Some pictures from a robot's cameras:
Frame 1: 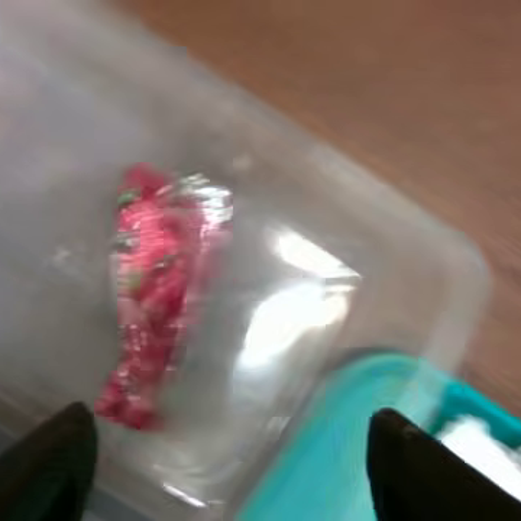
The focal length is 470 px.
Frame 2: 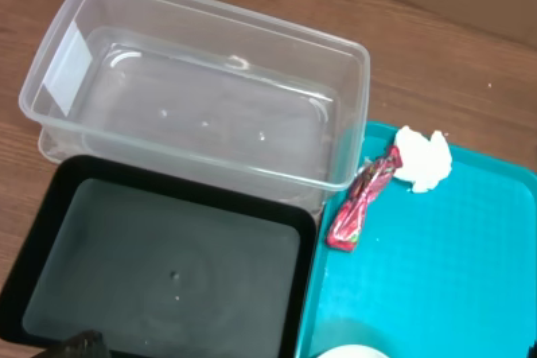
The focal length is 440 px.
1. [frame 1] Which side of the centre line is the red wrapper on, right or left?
left
